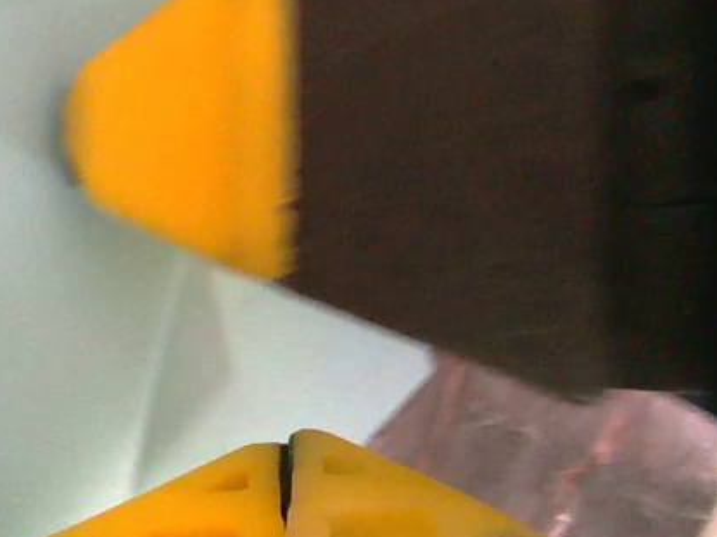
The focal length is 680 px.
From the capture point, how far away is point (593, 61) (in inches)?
2.53

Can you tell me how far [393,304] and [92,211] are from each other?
0.049 meters

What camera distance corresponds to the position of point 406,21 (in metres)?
0.064

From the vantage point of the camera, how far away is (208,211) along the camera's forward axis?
0.225 feet

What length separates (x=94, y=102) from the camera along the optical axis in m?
0.079

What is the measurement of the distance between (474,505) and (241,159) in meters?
0.043

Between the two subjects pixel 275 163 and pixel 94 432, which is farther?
pixel 94 432

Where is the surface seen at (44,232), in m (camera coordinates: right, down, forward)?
(-0.042, -0.005, 0.088)

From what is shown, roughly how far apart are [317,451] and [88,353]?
0.036 meters

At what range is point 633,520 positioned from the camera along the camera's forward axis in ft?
0.759

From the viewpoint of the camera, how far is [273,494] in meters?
0.075

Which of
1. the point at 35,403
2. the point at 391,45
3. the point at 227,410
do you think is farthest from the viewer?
the point at 227,410

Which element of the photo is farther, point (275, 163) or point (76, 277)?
point (76, 277)

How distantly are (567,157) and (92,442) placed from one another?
74 mm

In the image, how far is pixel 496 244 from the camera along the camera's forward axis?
6.6cm

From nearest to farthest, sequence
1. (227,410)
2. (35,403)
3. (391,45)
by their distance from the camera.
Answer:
(391,45), (35,403), (227,410)

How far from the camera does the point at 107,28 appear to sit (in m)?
0.091

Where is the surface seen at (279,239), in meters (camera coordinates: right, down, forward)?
(-0.008, -0.003, 0.066)

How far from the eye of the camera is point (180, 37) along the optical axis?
0.069 metres

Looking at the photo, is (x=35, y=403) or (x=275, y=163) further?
(x=35, y=403)

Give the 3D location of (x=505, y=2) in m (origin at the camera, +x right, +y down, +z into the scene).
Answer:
(0.014, -0.025, 0.064)

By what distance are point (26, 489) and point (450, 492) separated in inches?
2.21
